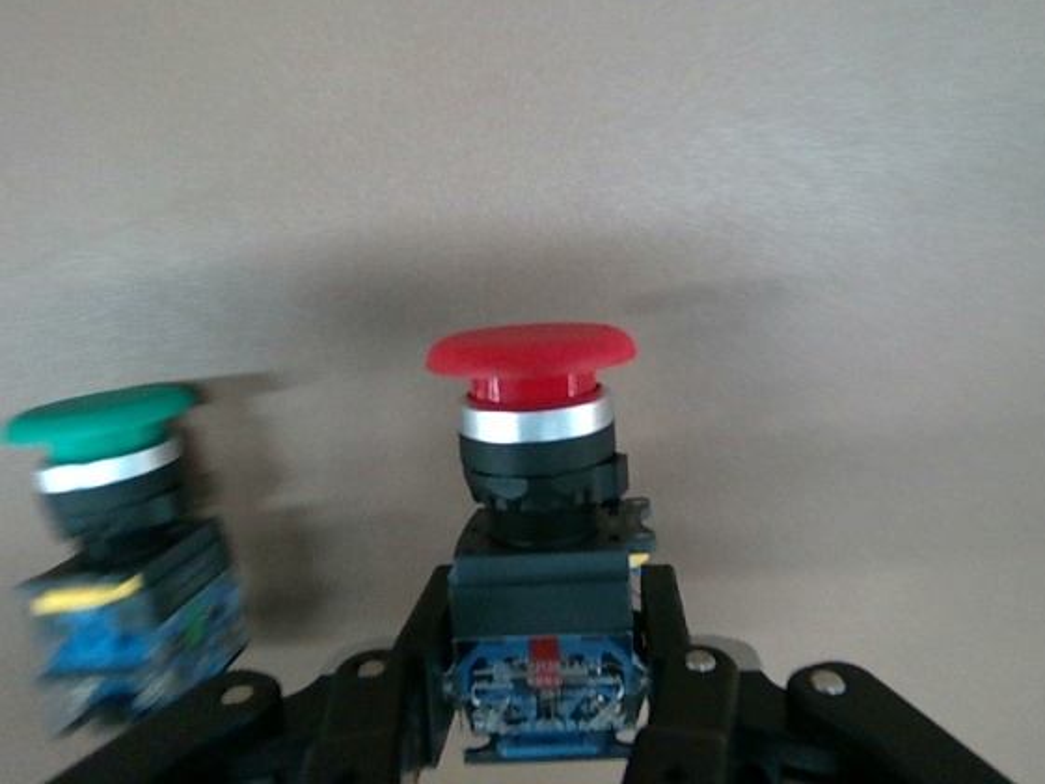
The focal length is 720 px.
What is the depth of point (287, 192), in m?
0.19
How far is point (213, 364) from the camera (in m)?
0.19
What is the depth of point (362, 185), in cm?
18.6
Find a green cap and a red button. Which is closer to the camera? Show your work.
Green cap: at (118, 421), depth ≈ 16.9 cm
Red button: at (518, 365), depth ≈ 13.5 cm
Compare the depths: 13.5 < 16.9
Closer: red button
